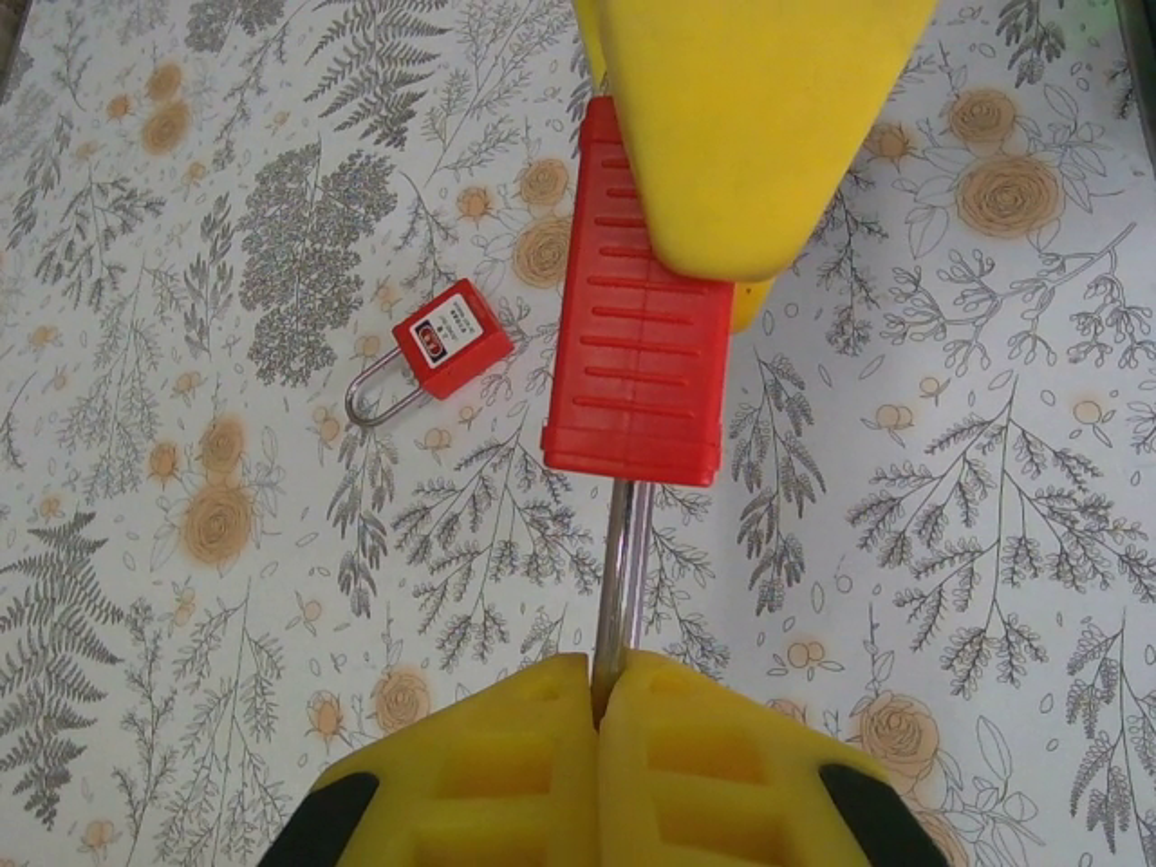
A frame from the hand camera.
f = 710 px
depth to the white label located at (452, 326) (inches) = 13.0
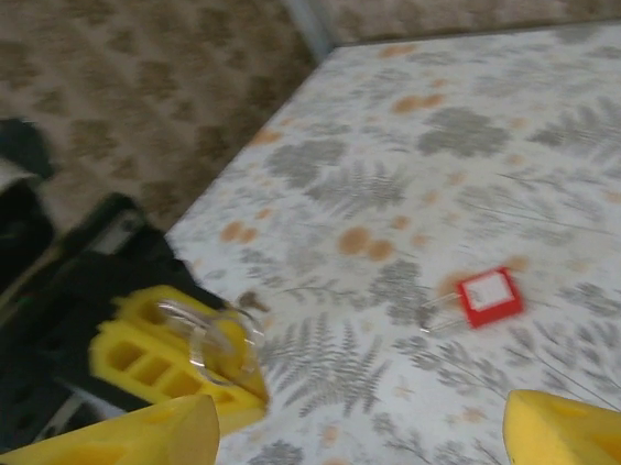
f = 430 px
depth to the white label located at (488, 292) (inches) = 13.7
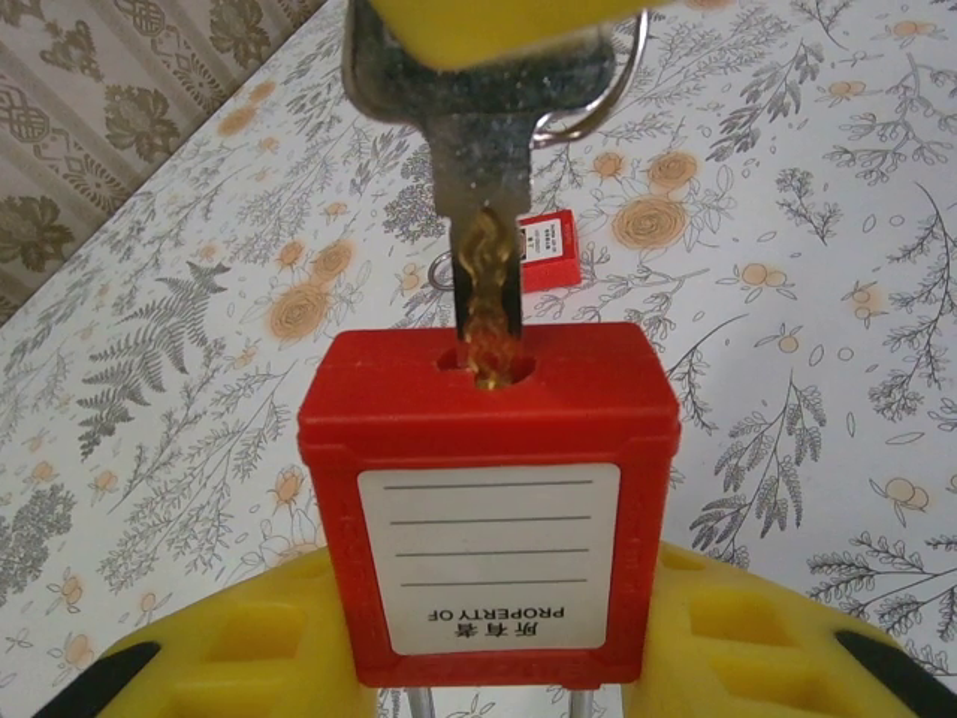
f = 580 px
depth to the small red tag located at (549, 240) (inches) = 12.2
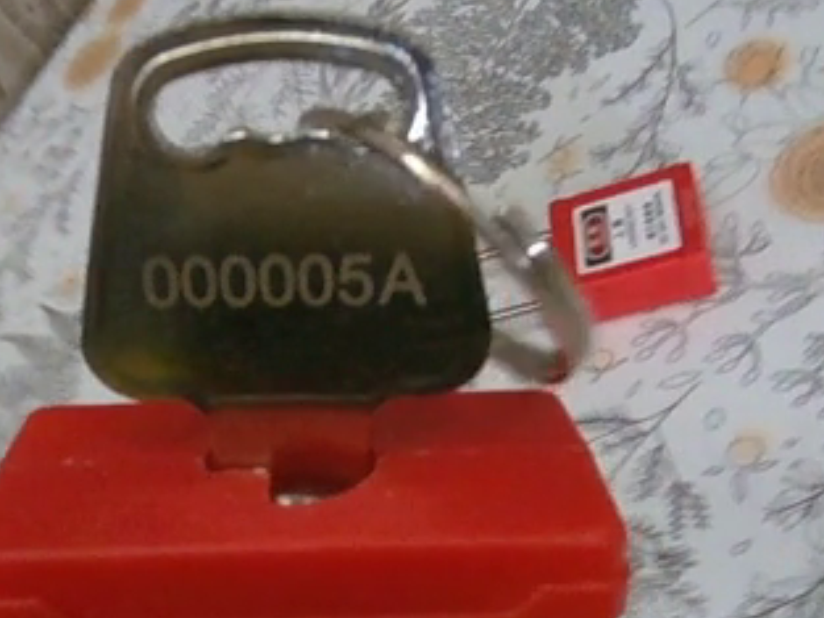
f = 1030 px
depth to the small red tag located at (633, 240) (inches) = 12.1
